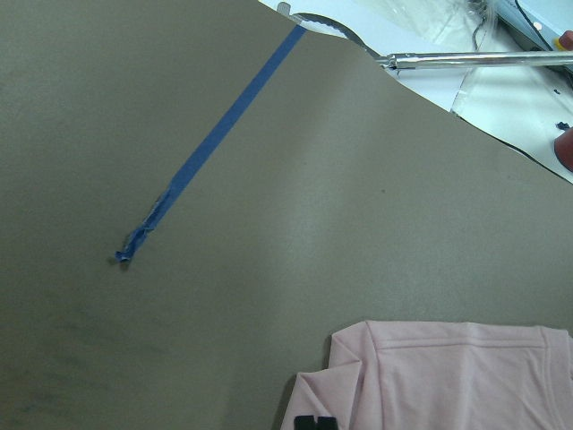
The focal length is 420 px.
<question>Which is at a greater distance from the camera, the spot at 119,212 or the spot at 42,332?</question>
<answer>The spot at 119,212</answer>
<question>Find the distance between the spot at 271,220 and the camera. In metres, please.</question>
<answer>Approximately 0.24m</answer>
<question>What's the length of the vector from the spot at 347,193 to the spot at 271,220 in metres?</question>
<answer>Approximately 0.06m</answer>
